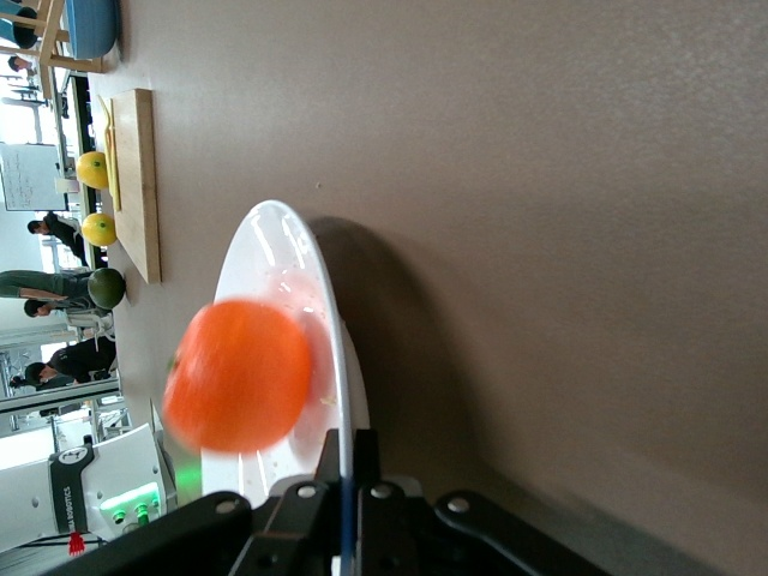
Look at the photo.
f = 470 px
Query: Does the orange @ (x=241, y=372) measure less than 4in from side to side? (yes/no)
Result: yes
